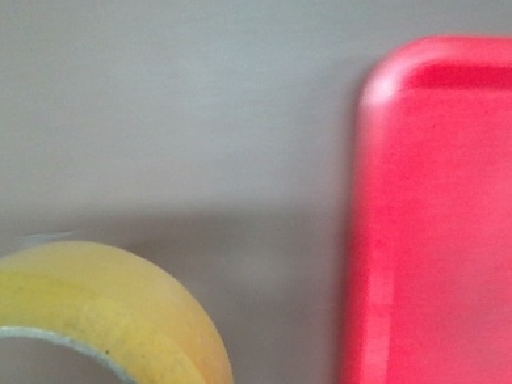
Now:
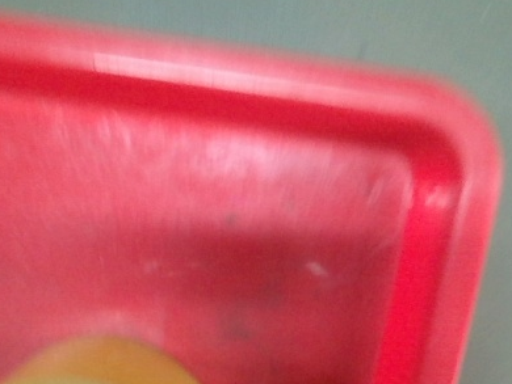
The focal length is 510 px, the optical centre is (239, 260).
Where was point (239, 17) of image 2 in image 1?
out of view
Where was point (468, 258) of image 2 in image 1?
out of view
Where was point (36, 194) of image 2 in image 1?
[488, 157]
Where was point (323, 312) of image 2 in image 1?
out of view
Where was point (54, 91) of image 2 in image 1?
[511, 82]
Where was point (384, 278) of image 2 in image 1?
out of view
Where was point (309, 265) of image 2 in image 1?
out of view
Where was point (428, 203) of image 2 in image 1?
out of view
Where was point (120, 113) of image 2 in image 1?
out of view
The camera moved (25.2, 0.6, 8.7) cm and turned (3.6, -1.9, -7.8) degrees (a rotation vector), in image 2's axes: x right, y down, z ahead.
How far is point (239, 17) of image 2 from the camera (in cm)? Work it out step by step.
In image 1: out of view, so can't triangulate
Depth ≈ 20.4 cm
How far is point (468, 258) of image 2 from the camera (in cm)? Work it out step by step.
In image 1: out of view, so can't triangulate
Depth ≈ 19.2 cm
